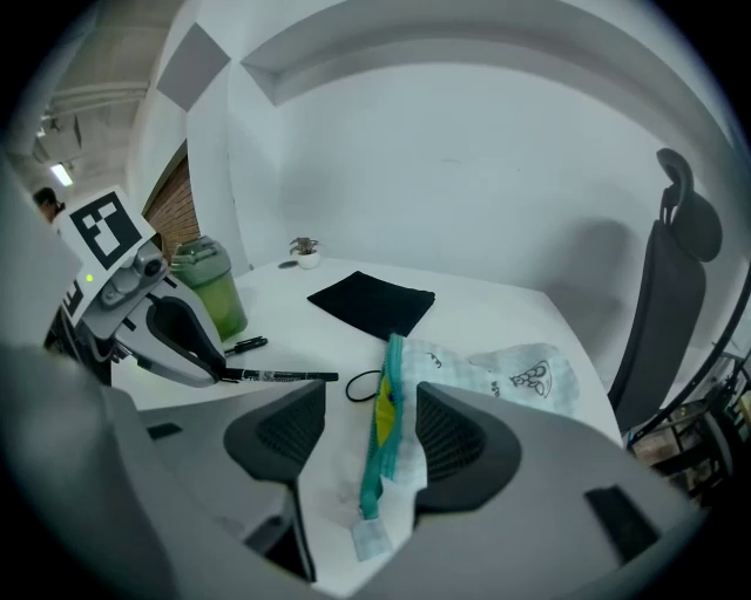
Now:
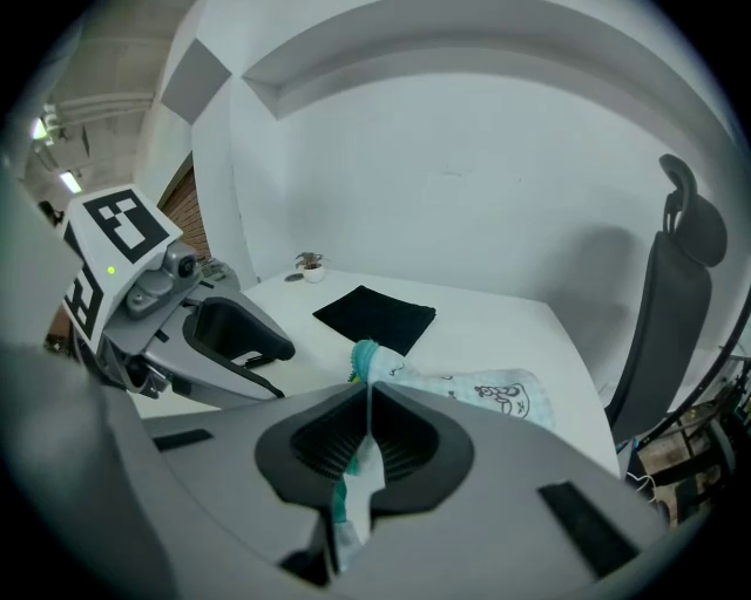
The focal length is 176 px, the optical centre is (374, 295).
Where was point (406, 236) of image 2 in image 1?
[404, 222]
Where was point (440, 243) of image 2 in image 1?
[438, 230]
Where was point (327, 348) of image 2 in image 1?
[323, 332]
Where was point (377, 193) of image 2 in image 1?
[375, 179]
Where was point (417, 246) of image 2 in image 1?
[414, 233]
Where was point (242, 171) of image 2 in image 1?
[237, 156]
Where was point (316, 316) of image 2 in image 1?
[310, 301]
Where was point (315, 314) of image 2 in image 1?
[309, 298]
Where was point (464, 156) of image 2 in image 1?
[463, 143]
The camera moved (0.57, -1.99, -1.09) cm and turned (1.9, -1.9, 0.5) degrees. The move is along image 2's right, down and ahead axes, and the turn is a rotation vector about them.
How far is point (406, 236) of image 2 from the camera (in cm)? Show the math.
Same point in image 1: (404, 222)
Lens distortion: small
Without the rotation = (404, 222) rotated by (-1.9, 1.9, -0.5) degrees = (409, 228)
Disparity in y = 228 - 236 = -8 px, too small to triangulate
Depth by eye ≈ 49.3 cm
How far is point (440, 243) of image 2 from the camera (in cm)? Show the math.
Same point in image 1: (438, 230)
Lens distortion: small
Without the rotation = (438, 230) rotated by (-1.9, 1.9, -0.5) degrees = (443, 235)
Disparity in y = 235 - 243 = -8 px, too small to triangulate
Depth by eye ≈ 46.6 cm
